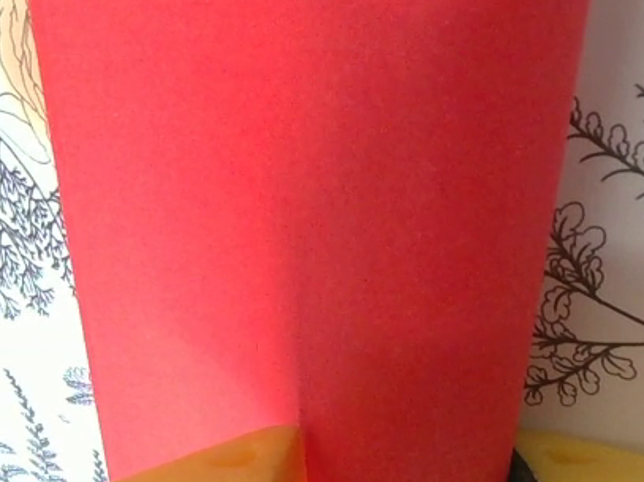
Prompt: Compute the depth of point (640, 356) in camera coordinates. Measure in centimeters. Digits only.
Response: 7.3

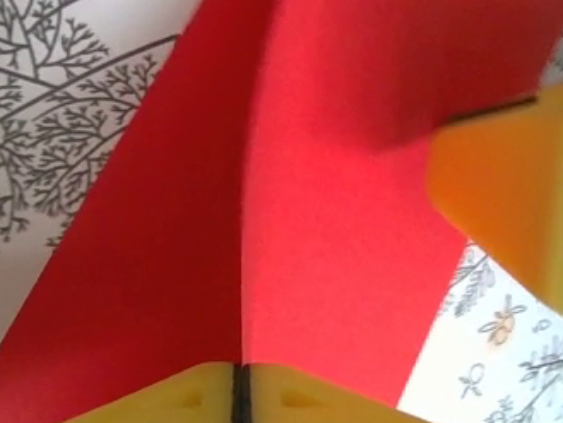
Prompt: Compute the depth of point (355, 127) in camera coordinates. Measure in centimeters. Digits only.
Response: 14.0

